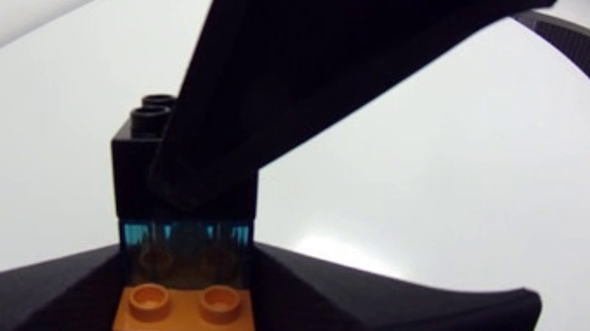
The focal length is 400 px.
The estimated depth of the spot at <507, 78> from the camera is 0.504 m.
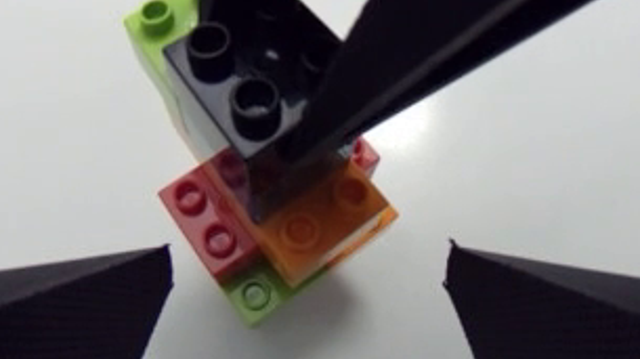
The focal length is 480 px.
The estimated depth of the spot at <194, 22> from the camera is 0.115 m.
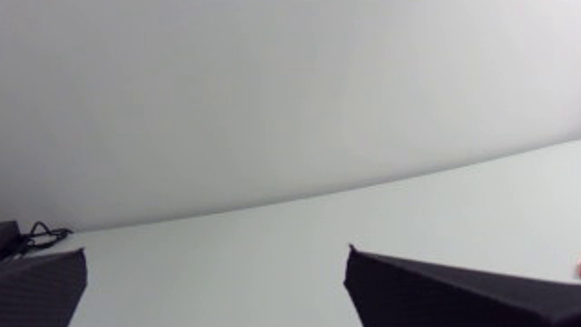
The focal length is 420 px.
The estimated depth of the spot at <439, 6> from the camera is 0.763 m.
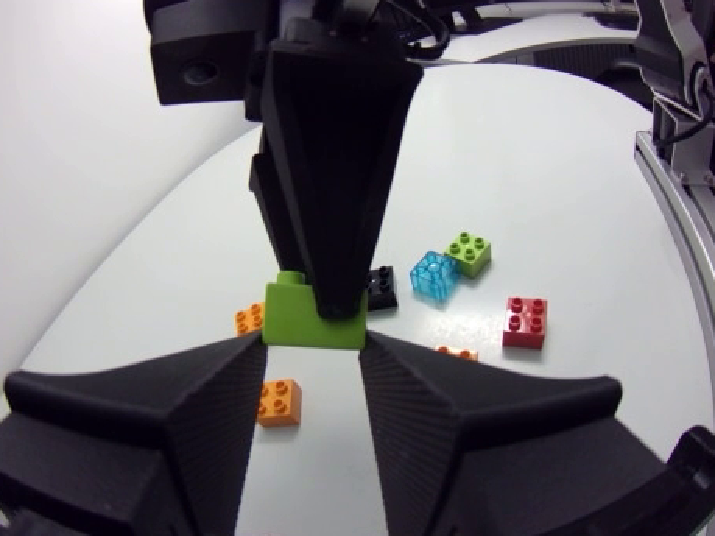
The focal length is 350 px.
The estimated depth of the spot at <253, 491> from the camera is 0.208 m.
